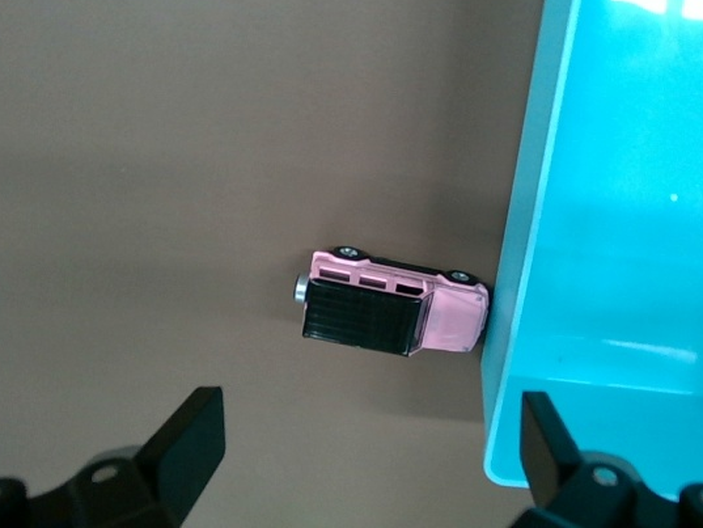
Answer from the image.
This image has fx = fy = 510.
Question: Say whether I should move up or down, in my camera's view, to point at the bin @ (669,227).
(a) down
(b) up
Answer: b

Question: does the tool need to go right to center on the bin @ (669,227)
(a) No
(b) Yes
Answer: b

Question: Find the distance between the pink jeep toy @ (390,309) and the camera.
(a) 30.6 cm
(b) 57.9 cm
Answer: a

